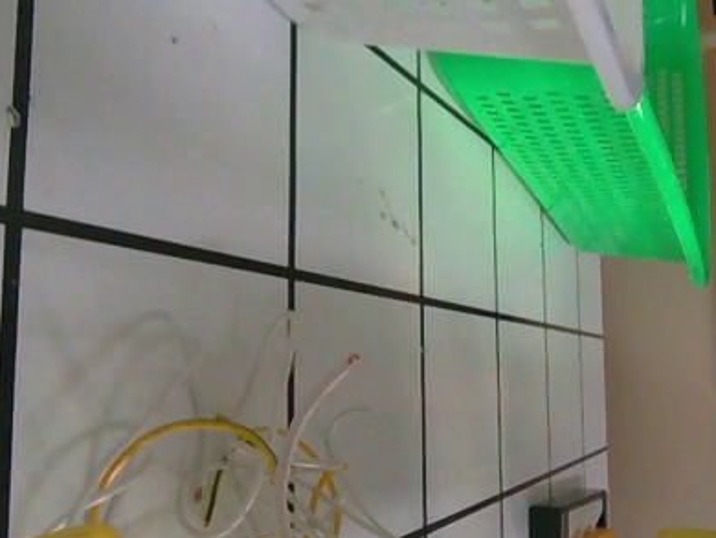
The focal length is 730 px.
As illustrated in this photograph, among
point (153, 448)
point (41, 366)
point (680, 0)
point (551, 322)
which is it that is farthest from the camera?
point (680, 0)

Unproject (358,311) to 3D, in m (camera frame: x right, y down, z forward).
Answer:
(0.000, 0.016, 0.274)

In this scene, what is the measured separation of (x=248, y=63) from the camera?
226 mm

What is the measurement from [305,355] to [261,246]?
0.134ft

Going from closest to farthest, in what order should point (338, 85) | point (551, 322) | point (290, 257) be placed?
point (290, 257), point (338, 85), point (551, 322)

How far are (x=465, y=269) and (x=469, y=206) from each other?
0.114 feet

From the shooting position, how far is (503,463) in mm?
402

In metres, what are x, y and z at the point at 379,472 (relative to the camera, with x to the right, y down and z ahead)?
(0.008, 0.079, 0.279)

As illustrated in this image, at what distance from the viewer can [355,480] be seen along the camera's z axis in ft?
0.860

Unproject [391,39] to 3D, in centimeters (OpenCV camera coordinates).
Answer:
(1.1, -7.2, 23.0)

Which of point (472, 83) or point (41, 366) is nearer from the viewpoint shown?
point (41, 366)

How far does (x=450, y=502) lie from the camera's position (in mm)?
335

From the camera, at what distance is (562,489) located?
506mm

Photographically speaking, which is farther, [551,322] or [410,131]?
[551,322]

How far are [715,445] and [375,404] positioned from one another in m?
0.517

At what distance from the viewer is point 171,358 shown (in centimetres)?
18.8

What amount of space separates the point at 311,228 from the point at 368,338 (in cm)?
5.3

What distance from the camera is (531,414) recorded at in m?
0.453

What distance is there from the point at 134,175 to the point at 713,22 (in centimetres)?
70.8

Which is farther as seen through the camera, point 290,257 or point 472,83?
point 472,83

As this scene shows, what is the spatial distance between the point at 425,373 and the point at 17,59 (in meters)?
0.214

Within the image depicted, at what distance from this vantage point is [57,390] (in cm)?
15.8

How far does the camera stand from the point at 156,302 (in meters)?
0.185
